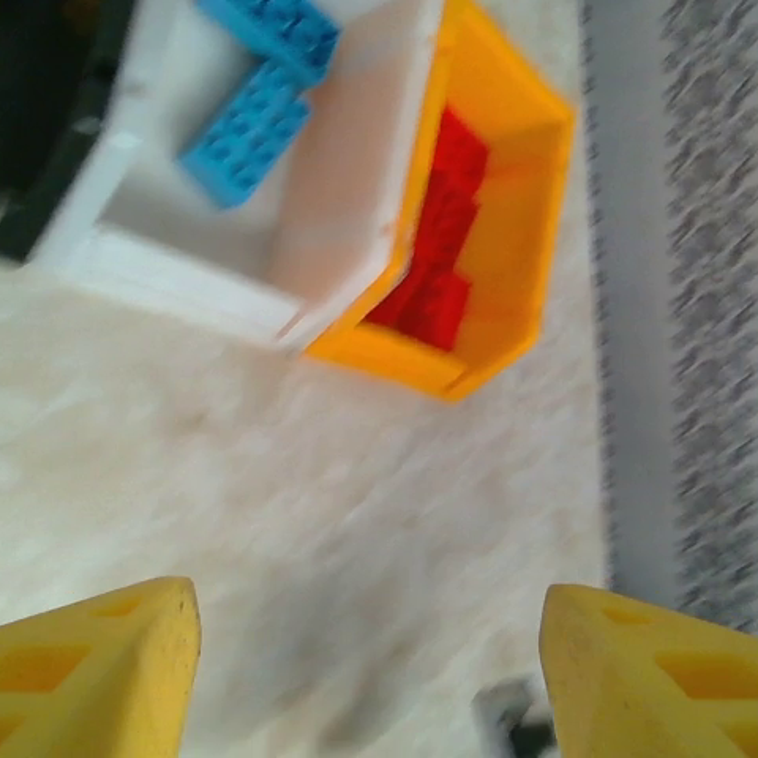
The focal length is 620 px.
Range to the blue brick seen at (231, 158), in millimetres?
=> 273
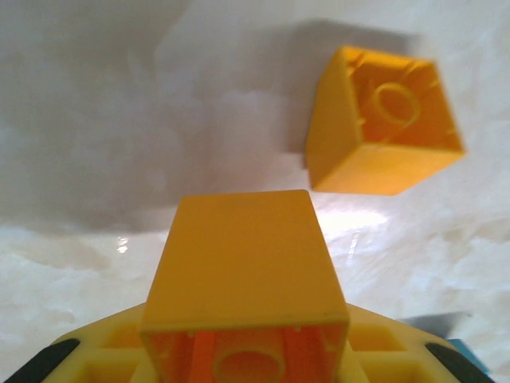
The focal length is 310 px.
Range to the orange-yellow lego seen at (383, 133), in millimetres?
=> 81
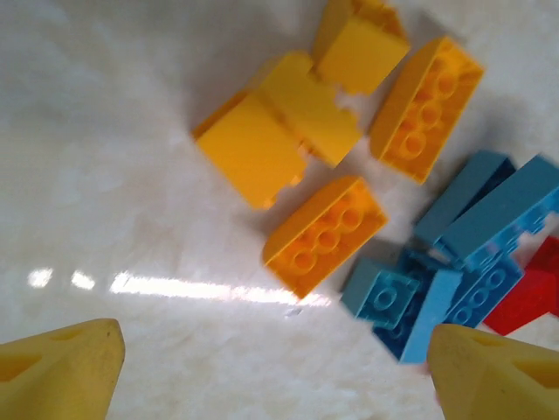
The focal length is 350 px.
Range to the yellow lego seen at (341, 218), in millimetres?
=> 173
